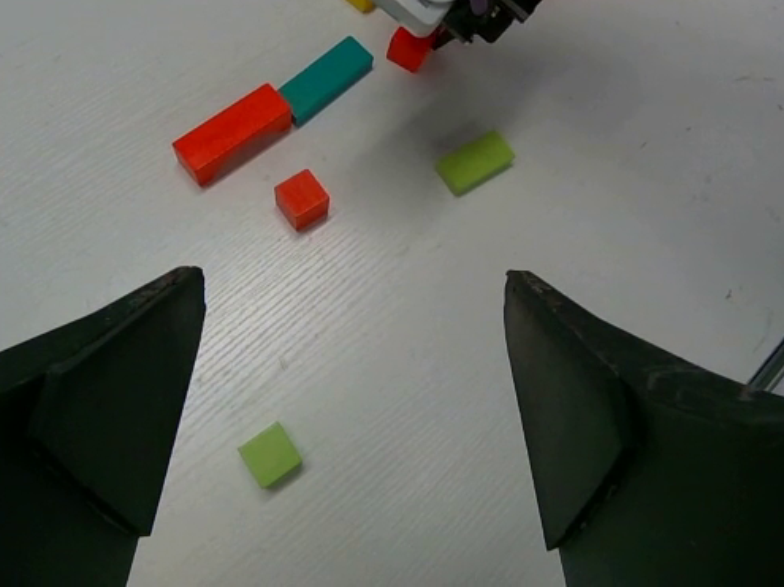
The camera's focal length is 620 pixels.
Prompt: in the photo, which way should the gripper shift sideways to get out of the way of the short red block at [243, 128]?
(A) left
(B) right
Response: B

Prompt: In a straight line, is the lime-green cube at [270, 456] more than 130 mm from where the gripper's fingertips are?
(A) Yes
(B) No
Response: A

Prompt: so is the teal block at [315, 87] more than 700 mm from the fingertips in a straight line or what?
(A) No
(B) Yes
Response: A

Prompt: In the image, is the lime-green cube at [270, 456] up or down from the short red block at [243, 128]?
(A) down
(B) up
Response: A

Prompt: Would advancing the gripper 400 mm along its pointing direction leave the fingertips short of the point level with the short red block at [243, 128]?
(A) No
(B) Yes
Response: A

